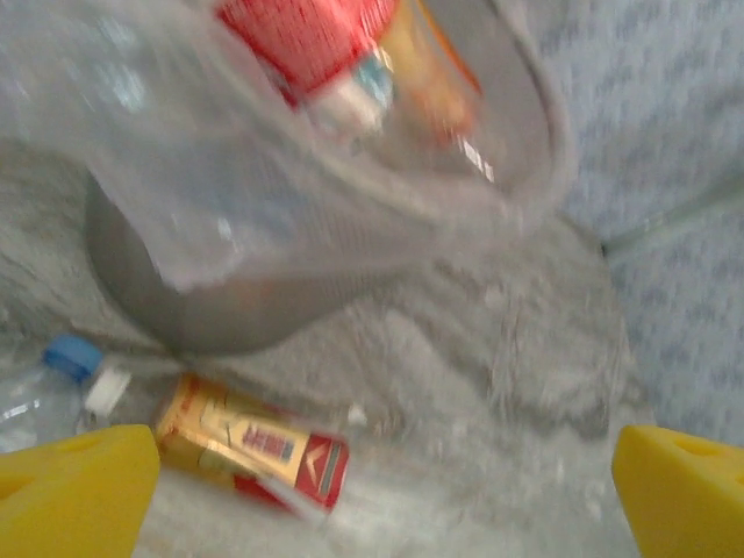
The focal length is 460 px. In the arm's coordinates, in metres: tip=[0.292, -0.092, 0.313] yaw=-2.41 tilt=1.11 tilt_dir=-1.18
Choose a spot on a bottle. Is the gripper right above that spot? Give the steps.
Bottle: at (217, 435)
Spot straight below the gripper: (135, 527)
Offset right in the picture ~ 0.026 m
Offset up in the picture ~ 0.052 m
Picture right, in the arm's axes = (cos(yaw), sin(yaw)) = (cos(-2.41), sin(-2.41)) = (-0.744, -0.668)
Picture up, in the arm's axes = (-sin(yaw), cos(yaw)) = (0.668, -0.744)
Move = offset right * picture right + offset up * picture up = 0.026 * (-0.744, -0.668) + 0.052 * (0.668, -0.744) = (0.015, -0.056) m
Target = tip + move = (0.292, -0.092) + (0.015, -0.056) = (0.307, -0.148) m
Length of the move = sqrt(0.015**2 + (-0.056)**2) = 0.058 m
Lined up (within 0.02 m)? 0.058 >= 0.02, so no
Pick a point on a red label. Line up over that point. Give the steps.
Red label: at (308, 41)
Spot straight below the gripper: (135, 527)
Offset right in the picture ~ -0.026 m (as if seen from straight overhead; perspective puts the point's pixel right of the landing spot)
Offset up in the picture ~ 0.136 m
Picture right, in the arm's axes = (cos(yaw), sin(yaw)) = (cos(-2.41), sin(-2.41)) = (-0.744, -0.668)
Picture up, in the arm's axes = (-sin(yaw), cos(yaw)) = (0.668, -0.744)
Move = offset right * picture right + offset up * picture up = -0.026 * (-0.744, -0.668) + 0.136 * (0.668, -0.744) = (0.110, -0.084) m
Target = tip + move = (0.292, -0.092) + (0.110, -0.084) = (0.402, -0.176) m
Length of the move = sqrt(0.110**2 + (-0.084)**2) = 0.138 m
Lined up before moving (within 0.02 m)? 0.138 >= 0.02, so no
